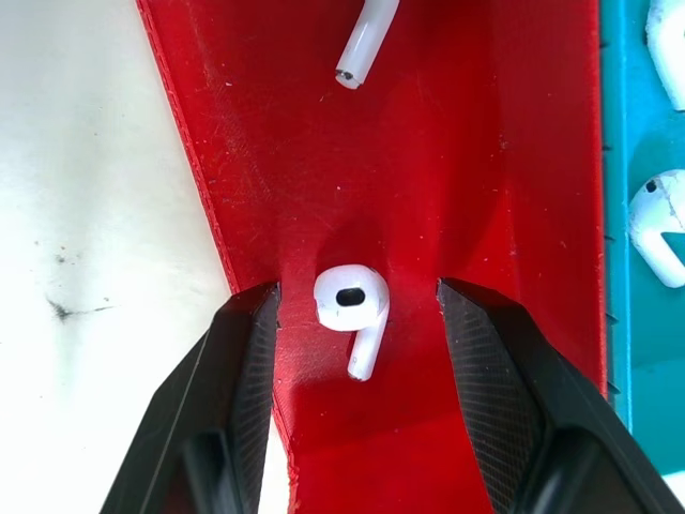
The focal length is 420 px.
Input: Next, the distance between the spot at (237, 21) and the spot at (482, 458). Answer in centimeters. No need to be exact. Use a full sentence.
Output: The distance from the spot at (237, 21) to the spot at (482, 458) is 11 centimeters.
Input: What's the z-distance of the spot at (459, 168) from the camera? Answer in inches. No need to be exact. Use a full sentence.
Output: Measured from the camera, the spot at (459, 168) is 5 inches away.
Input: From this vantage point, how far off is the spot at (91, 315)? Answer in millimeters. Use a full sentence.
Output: The spot at (91, 315) has a depth from the camera of 120 millimeters.
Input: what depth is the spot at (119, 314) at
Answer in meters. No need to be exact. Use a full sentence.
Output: From where the picture was taken, the spot at (119, 314) is about 0.12 meters away.
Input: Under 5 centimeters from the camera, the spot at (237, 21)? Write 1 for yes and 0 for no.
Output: 0
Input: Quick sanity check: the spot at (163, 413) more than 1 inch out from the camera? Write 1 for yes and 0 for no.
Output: 1
